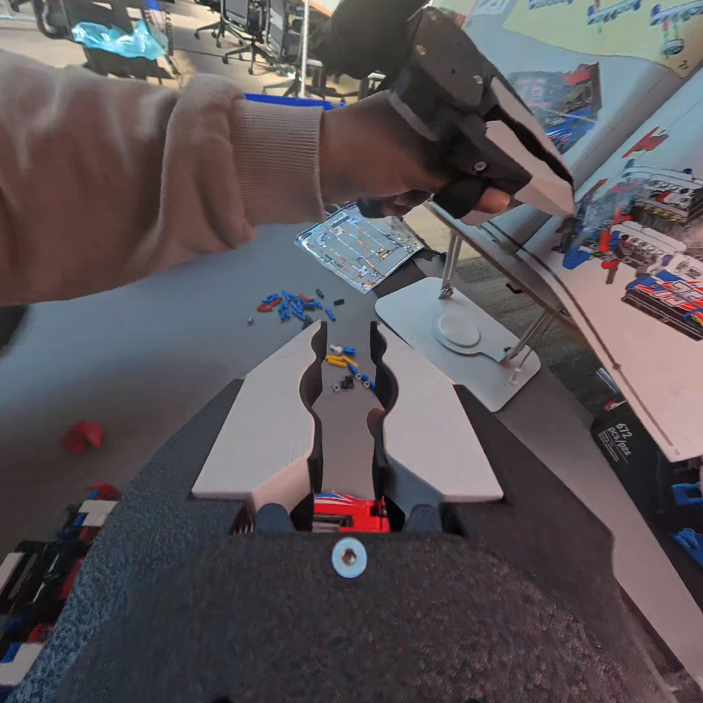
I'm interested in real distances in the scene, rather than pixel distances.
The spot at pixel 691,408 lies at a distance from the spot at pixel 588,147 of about 0.208m.
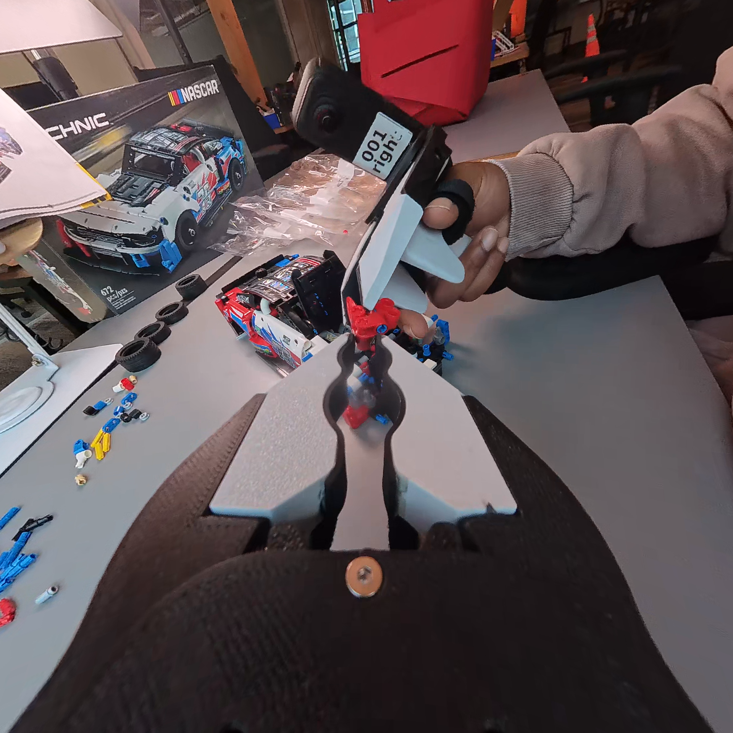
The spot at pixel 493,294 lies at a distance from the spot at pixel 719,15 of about 1.204m.
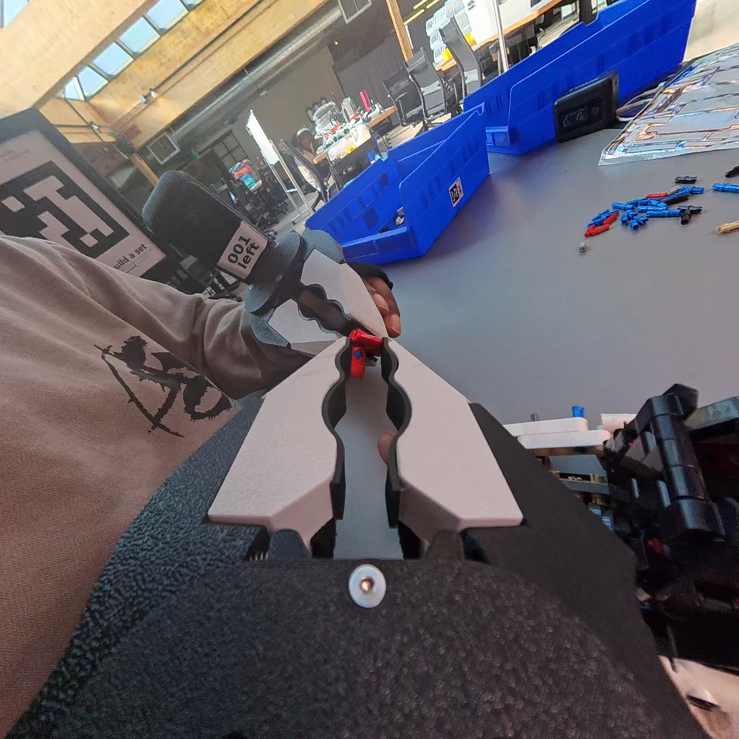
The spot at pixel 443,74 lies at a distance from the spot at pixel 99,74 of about 5.076m.
